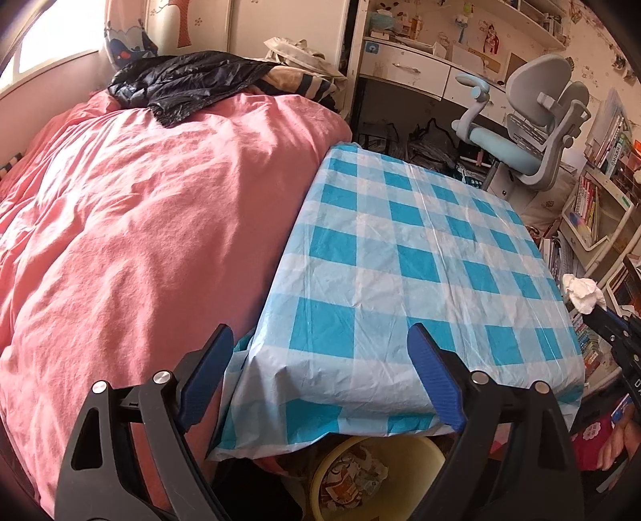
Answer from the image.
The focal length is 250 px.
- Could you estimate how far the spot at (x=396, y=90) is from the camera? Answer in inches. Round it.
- 51 in
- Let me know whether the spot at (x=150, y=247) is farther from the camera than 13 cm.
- Yep
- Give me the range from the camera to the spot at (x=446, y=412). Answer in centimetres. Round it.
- 7 cm
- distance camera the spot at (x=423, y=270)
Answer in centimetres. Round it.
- 29 cm
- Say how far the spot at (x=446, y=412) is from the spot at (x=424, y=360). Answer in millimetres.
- 29 mm
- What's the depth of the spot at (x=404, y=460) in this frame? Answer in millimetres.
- 347 mm
